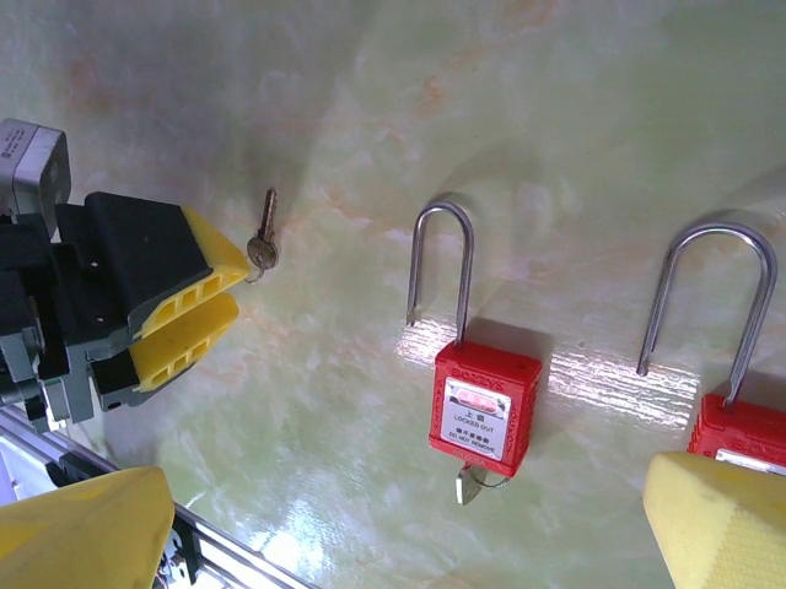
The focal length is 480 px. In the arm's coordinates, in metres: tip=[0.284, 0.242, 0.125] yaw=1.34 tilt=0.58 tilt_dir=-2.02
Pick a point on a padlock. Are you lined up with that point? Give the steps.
Padlock: pixel (738, 432)
Where the gripper would land: (560, 312)
Gap right in the image ≈ 0.061 m
Gap up in the image ≈ -0.025 m
Image right, in the arm's axes = (cos(yaw), sin(yaw)) = (cos(1.34), sin(1.34)) = (0.229, 0.973)
Image up, in the arm's axes = (-sin(yaw), cos(yaw)) = (-0.973, 0.229)
Move = gap right × image right + gap up × image up = 0.061 × (0.229, 0.973) + (-0.025) × (-0.973, 0.229) = (0.038, 0.054) m
Target = tip + move = (0.284, 0.242) + (0.038, 0.054) = (0.322, 0.296) m
Distance to move = √(0.038² + 0.054²) = 0.066 m
Lined up (within 0.02 m)? 0.066 ≥ 0.02, so no
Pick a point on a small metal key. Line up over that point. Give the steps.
Small metal key: pixel (260, 248)
Where the gripper would land: (560, 312)
Gap right in the image ≈ -0.153 m
Gap up in the image ≈ 0.011 m
Image right, in the arm's axes = (cos(yaw), sin(yaw)) = (cos(1.34), sin(1.34)) = (0.229, 0.973)
Image up, in the arm's axes = (-sin(yaw), cos(yaw)) = (-0.973, 0.229)
Move = gap right × image right + gap up × image up = -0.153 × (0.229, 0.973) + 0.011 × (-0.973, 0.229) = (-0.046, -0.146) m
Target = tip + move = (0.284, 0.242) + (-0.046, -0.146) = (0.238, 0.096) m
Distance to move = √((-0.046)² + (-0.146)²) = 0.153 m
Already lined up (within 0.02 m)? 0.153 ≥ 0.02, so no
